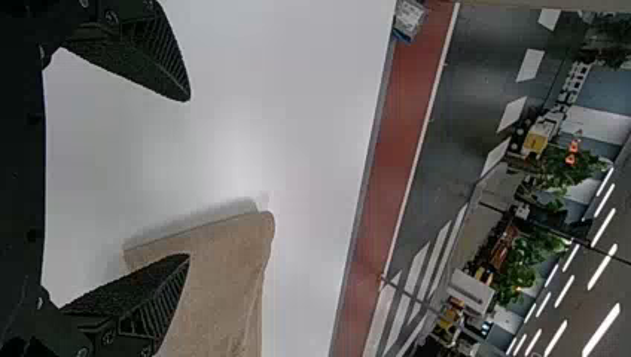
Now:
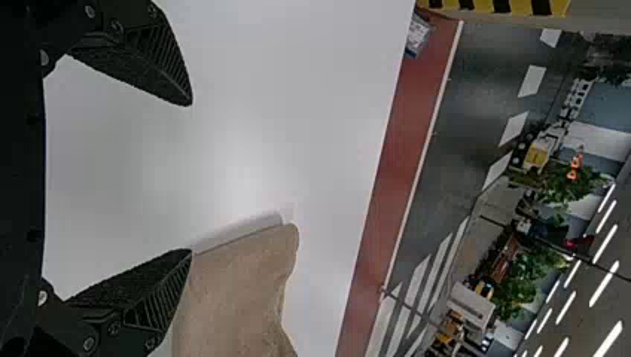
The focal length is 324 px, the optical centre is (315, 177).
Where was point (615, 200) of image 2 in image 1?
[613, 183]
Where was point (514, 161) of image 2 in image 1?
[512, 147]
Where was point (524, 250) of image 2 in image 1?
[523, 235]
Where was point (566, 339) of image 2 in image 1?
[565, 322]
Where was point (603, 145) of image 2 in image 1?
[602, 128]
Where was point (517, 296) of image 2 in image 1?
[516, 281]
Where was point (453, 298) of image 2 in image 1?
[453, 284]
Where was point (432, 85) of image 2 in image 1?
[428, 70]
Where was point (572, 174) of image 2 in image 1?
[570, 159]
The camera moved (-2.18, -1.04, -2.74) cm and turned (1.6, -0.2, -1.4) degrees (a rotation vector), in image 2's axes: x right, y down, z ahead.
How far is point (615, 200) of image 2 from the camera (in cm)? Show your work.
Match in image 1: (613, 183)
Lens distortion: small
With the camera's turn undone = (613, 183) rotated by (-1.6, 0.2, 1.4) degrees = (615, 199)
Disparity in y = 199 - 200 = -1 px, too small to triangulate
Depth by eye ≈ 911.8 cm
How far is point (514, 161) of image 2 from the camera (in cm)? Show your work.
Match in image 1: (512, 147)
Lens distortion: small
With the camera's turn undone = (512, 147) rotated by (-1.6, 0.2, 1.4) degrees = (514, 161)
Disparity in x = 514 - 514 = 0 px, too small to triangulate
Depth by eye ≈ 764.3 cm
